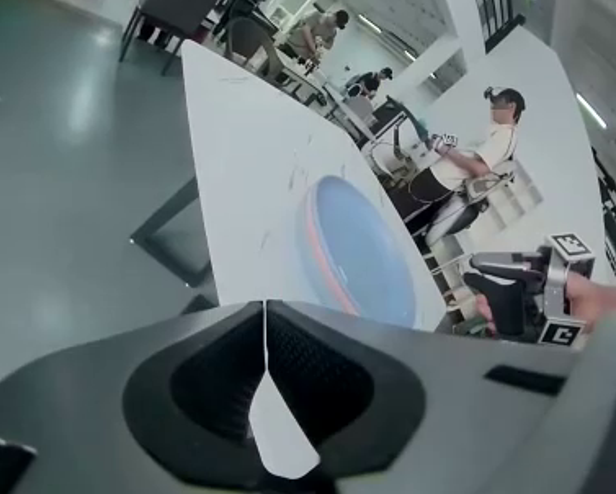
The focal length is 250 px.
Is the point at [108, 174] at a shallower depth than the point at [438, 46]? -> yep
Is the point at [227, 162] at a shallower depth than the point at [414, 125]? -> yep
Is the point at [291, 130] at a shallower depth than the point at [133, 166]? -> yep
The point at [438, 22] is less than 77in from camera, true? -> nope
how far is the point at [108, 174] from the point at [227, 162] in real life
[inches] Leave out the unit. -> 37.9
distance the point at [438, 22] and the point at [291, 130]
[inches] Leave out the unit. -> 184.4
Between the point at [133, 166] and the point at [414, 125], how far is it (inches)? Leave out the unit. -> 118.3
